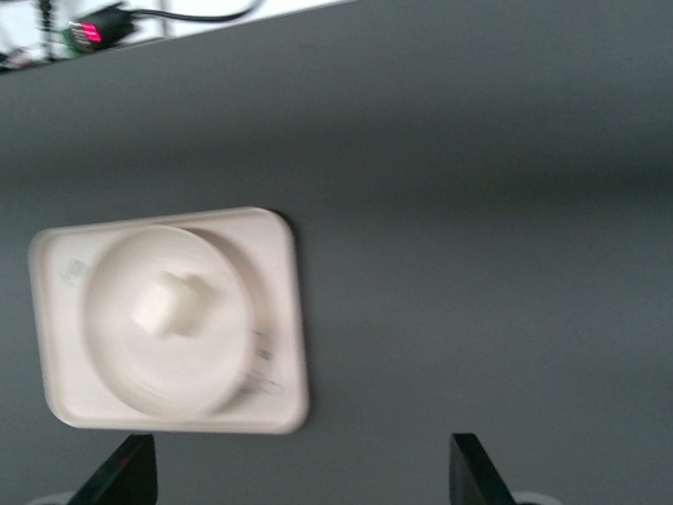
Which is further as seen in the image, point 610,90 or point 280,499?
point 280,499

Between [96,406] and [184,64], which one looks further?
[96,406]

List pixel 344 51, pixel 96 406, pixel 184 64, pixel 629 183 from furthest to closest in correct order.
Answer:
pixel 96 406
pixel 184 64
pixel 344 51
pixel 629 183

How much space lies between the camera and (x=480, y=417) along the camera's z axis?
45.1cm

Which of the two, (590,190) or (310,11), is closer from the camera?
(590,190)

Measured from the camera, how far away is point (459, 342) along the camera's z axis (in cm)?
45.4

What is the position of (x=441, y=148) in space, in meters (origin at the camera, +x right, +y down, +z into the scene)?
(0.093, -0.092, 0.454)

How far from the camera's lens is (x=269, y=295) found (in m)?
0.494

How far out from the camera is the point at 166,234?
51.9cm

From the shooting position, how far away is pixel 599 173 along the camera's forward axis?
1.388 feet

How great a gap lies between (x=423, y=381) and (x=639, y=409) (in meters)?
0.181

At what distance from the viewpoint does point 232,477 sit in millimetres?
513

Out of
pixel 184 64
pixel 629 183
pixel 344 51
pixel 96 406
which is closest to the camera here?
pixel 629 183

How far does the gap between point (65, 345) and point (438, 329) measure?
0.413m

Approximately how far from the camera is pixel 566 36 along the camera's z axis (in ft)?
1.401

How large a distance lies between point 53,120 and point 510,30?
47.6 cm

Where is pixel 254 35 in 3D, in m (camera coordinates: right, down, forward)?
(-0.080, -0.210, 0.493)

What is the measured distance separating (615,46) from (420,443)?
381 millimetres

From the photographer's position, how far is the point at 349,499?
0.483m

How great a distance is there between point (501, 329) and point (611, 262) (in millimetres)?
105

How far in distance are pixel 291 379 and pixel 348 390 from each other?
0.189 ft

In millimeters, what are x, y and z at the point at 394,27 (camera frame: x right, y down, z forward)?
(52, -202, 461)

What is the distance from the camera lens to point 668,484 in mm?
417
